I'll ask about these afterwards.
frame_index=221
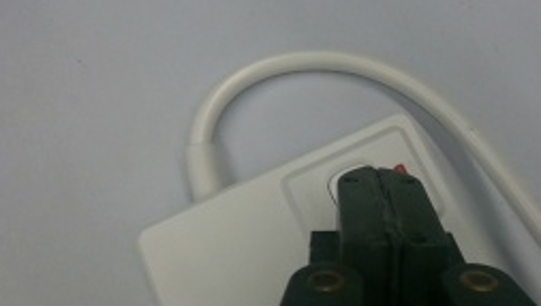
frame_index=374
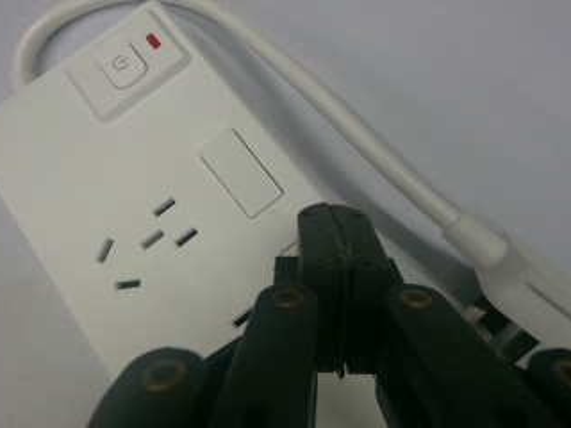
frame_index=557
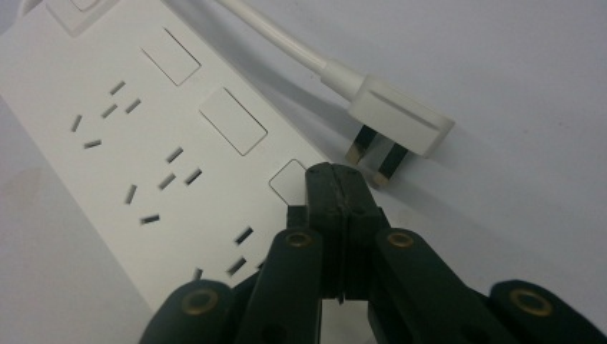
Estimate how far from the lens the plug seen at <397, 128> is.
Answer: 10.6 cm
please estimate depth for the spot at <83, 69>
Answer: 13.8 cm
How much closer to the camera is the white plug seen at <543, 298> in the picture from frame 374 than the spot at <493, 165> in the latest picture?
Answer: 3.2 cm
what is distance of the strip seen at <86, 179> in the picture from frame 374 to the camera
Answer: 12.9 cm
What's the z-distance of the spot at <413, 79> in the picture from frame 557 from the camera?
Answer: 14.3 cm
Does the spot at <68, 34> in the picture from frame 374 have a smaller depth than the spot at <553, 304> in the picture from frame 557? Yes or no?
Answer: No
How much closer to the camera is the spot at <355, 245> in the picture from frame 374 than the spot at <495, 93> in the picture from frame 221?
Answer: 7.0 cm
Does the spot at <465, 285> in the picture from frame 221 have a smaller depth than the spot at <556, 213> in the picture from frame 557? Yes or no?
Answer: Yes
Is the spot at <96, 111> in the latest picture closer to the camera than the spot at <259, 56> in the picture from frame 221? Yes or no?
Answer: Yes
